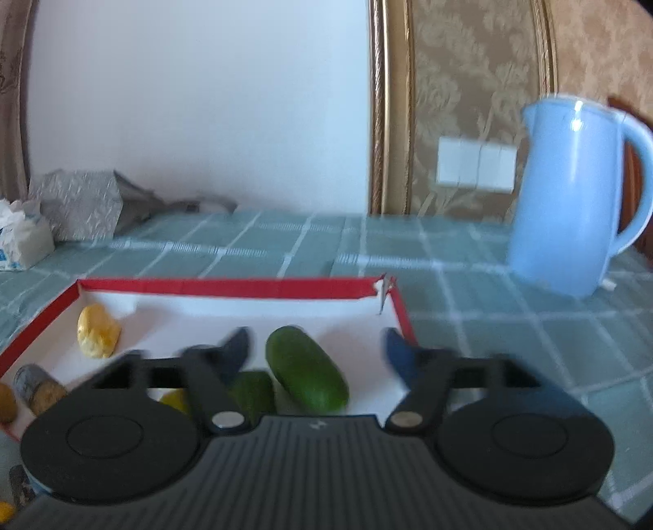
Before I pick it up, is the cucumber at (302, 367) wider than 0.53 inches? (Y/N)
Y
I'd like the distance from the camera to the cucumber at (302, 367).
~16.5 centimeters
